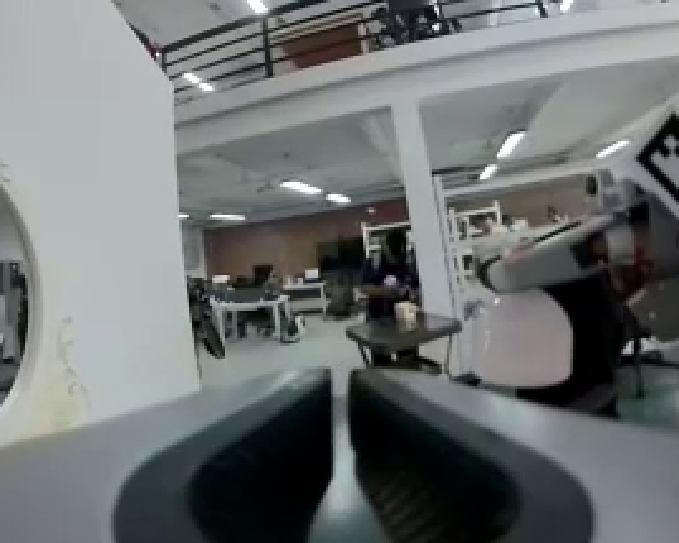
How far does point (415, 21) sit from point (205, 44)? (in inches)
About 90.6 in
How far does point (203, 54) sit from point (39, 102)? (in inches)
About 131.9 in
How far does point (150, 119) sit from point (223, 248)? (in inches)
About 187.8 in
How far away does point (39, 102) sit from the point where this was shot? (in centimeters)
About 78.9 cm
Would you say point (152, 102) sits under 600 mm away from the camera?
No
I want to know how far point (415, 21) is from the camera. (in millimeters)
About 2864 mm
